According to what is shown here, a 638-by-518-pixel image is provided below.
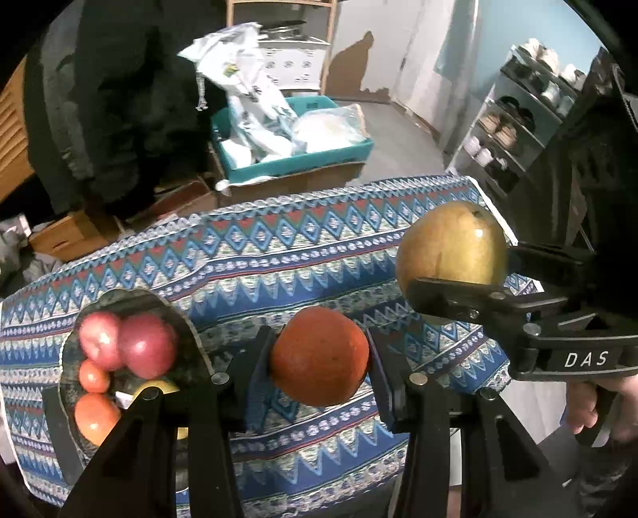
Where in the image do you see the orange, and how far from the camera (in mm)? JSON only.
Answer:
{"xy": [319, 357], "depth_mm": 91}

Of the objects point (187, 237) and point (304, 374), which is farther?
point (187, 237)

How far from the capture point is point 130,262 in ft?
0.901

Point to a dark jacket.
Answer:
[120,100]

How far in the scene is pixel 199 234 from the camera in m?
0.300

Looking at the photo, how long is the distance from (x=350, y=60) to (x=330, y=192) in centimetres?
149.2

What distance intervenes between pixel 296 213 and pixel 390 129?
53.34 inches

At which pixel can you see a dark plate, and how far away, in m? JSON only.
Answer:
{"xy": [188, 343], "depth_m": 0.214}

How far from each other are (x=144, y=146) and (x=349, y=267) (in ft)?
1.796

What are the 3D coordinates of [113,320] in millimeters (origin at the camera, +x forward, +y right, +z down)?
(198, -228, 59)

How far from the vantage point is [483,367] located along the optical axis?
0.273 metres

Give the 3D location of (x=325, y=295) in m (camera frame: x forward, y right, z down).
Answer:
(0.312, 0.010, 0.034)

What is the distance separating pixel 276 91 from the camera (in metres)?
0.507

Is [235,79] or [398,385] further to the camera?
[235,79]

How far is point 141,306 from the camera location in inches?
8.91

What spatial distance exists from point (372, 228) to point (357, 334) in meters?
0.300

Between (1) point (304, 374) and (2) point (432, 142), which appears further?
(2) point (432, 142)

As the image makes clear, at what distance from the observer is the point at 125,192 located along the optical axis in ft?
1.285

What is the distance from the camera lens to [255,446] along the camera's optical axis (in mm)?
192

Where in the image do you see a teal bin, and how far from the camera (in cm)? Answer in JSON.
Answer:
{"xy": [303, 159], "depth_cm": 47.3}

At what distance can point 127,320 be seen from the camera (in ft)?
0.645
